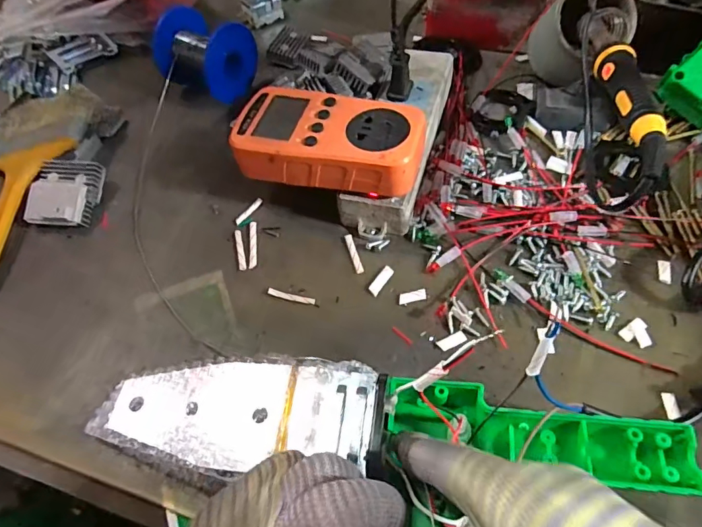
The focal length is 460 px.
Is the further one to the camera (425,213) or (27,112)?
(27,112)

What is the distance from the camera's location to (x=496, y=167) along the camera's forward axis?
0.373 m

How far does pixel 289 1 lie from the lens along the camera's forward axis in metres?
0.544

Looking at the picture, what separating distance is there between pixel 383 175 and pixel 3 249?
0.285 metres

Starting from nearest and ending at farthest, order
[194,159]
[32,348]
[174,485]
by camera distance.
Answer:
[174,485] < [32,348] < [194,159]

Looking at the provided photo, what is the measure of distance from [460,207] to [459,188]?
1.05 inches

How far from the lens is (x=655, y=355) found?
0.922ft

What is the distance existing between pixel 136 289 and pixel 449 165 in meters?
0.250

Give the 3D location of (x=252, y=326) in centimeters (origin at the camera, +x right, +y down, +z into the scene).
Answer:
(-6.6, 4.3, 31.3)

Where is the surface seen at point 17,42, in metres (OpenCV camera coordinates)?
(-0.339, -0.225, 0.489)

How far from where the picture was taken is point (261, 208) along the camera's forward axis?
36.7 cm

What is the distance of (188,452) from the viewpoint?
0.247 m

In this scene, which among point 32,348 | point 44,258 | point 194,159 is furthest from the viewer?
point 194,159

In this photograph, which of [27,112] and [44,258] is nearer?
[44,258]

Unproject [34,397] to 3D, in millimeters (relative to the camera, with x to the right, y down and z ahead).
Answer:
(-196, 83, 288)

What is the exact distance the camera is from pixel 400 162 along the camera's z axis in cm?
29.6

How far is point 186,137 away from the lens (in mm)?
429

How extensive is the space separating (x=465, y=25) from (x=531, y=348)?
0.330 metres

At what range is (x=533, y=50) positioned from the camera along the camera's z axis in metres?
0.410

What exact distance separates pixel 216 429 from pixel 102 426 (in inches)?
2.62

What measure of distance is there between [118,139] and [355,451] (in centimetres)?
35.5

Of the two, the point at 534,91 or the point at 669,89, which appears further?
the point at 534,91

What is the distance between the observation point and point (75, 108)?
0.398m
